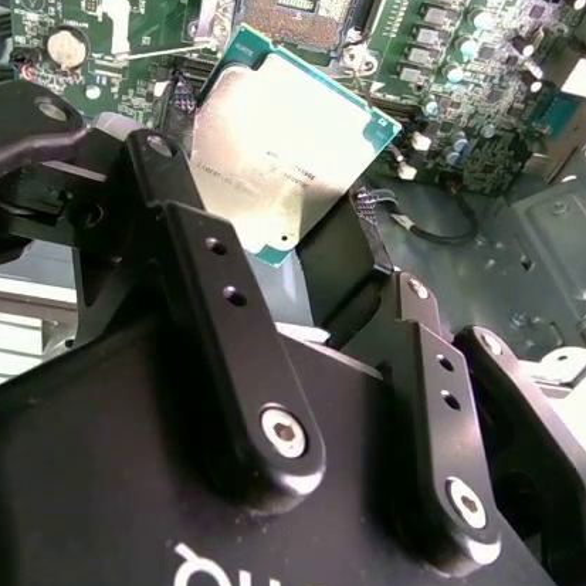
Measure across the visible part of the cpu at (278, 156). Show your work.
True size ≈ 4.5 cm
Edge pixels: (198, 103), (337, 196)
Size in pixels = √((337 - 198)² + (196 - 103)²) = 167 px
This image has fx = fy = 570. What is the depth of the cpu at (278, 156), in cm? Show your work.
Distance from the camera = focal length × true size / size in pixels = 570 × 4.5 / 167 = 15.4 cm
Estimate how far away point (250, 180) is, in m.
0.148
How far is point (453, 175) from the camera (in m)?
0.345
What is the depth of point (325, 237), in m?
0.154
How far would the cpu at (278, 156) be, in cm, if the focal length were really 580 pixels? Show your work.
Distance from the camera = focal length × true size / size in pixels = 580 × 4.5 / 167 = 15.6 cm
